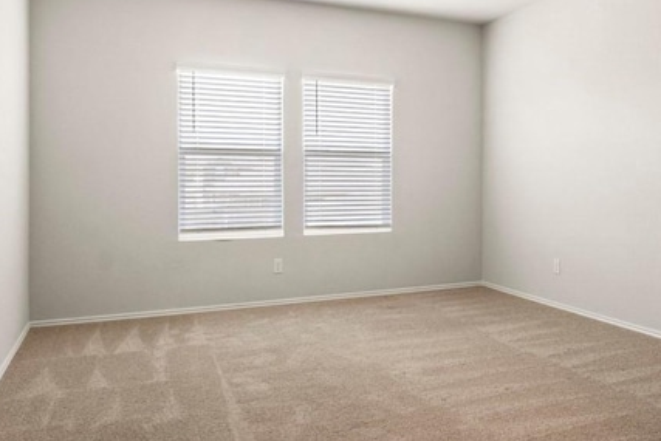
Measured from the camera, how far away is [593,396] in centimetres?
282

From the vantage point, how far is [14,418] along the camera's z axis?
284 cm

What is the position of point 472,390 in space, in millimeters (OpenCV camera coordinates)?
(762, 904, 2972)

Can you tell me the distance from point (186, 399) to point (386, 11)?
4004 millimetres

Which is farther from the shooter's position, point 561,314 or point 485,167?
point 485,167

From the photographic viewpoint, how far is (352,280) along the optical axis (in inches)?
215

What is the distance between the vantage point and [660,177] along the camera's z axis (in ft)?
12.6

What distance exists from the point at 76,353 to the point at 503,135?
13.6 feet

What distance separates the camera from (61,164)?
4635 mm

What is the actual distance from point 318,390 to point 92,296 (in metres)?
2.51

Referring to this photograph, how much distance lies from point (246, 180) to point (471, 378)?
2830 millimetres

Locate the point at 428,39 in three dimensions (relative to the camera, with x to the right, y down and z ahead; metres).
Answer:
(1.00, -1.86, 5.60)

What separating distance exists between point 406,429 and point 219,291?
286 centimetres

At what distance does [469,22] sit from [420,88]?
3.01 feet

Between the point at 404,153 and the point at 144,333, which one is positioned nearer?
the point at 144,333

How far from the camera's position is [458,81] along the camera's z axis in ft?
18.8

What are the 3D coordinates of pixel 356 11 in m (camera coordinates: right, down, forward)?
(0.26, -2.02, 5.34)

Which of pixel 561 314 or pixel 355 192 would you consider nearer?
pixel 561 314

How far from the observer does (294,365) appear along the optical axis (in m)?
3.50

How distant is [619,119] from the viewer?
4.16m

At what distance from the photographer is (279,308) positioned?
5052 mm

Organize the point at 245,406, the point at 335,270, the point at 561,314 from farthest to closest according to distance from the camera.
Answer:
1. the point at 335,270
2. the point at 561,314
3. the point at 245,406

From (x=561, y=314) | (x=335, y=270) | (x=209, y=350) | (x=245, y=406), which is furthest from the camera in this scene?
(x=335, y=270)
